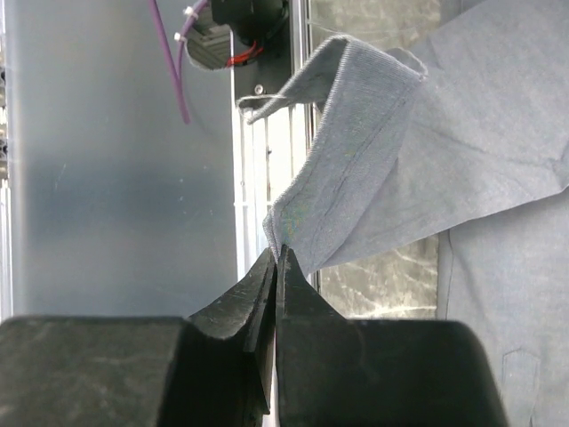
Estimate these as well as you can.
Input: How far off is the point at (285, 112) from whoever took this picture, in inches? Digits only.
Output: 15.1
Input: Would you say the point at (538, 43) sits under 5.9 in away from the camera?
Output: no
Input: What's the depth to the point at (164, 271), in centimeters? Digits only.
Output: 44.2
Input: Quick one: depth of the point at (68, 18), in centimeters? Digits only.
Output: 50.8
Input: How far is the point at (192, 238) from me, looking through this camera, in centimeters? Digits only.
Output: 42.7
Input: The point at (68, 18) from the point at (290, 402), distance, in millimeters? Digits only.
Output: 653
